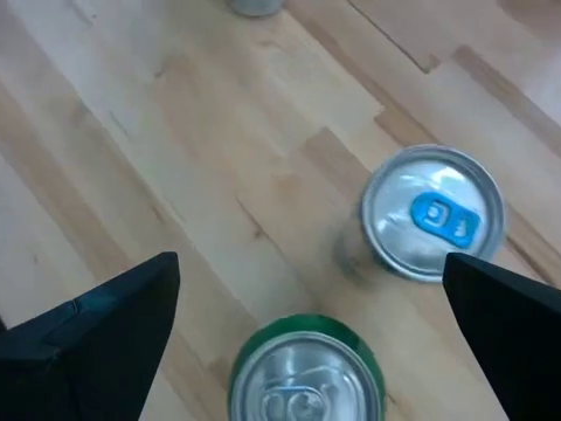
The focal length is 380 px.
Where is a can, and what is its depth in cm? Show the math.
Pixel: (306, 378)
Opposite edges: (234, 367), (379, 367)
Span in pixels = 379 − 234 = 145 px
True span ≈ 5.7 cm
Depth = focal length × true span ÷ span in pixels = 380 × 5.7 ÷ 145 = 14.9 cm
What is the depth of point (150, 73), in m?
0.312
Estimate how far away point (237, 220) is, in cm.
28.5
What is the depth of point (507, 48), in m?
0.300
